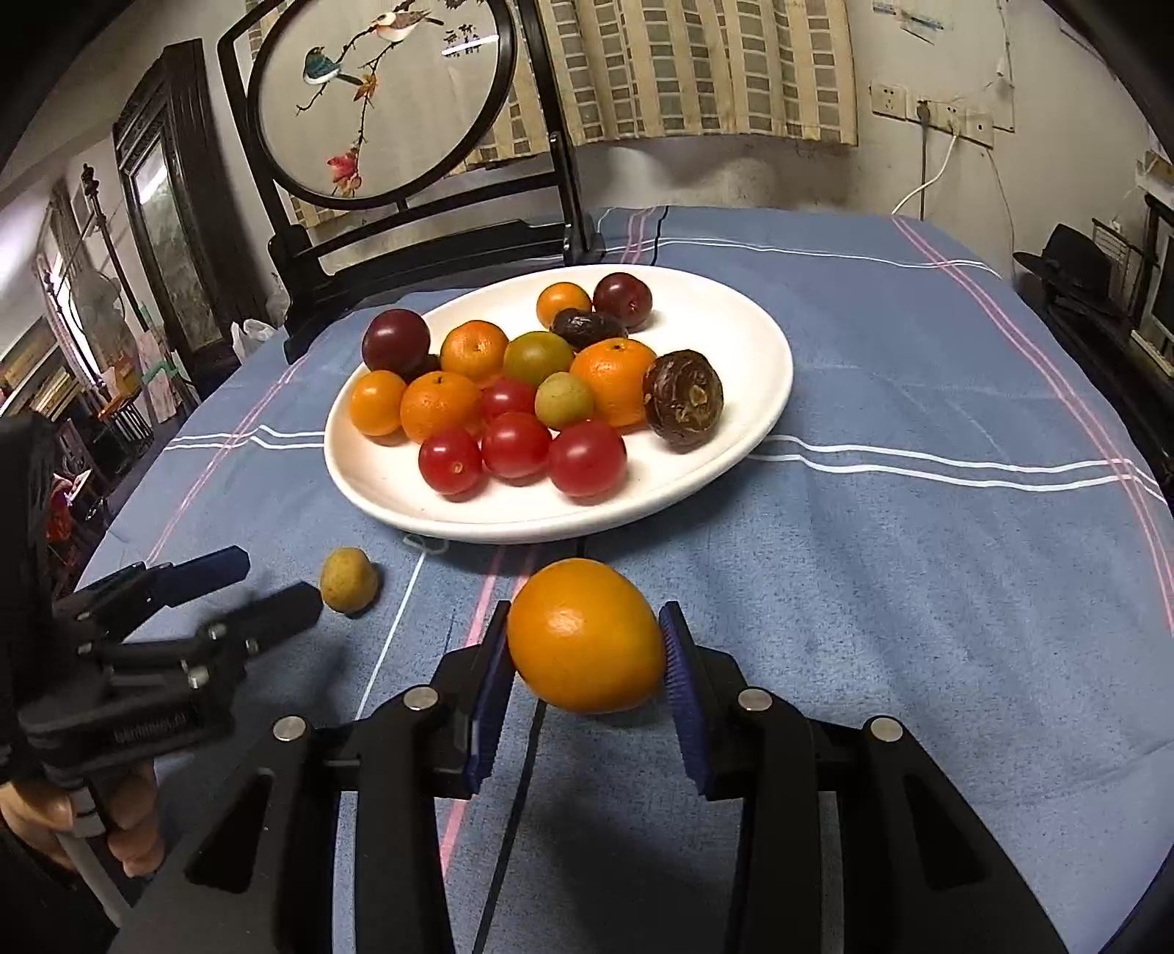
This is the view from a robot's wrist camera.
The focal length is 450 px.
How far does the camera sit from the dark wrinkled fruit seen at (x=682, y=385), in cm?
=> 18 centimeters
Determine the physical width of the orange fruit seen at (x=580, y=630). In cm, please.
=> 3 centimeters
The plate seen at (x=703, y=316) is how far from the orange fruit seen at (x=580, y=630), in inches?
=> 9 inches
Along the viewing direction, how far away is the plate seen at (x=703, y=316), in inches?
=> 10 inches
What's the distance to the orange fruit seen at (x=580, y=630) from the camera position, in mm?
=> 96 millimeters
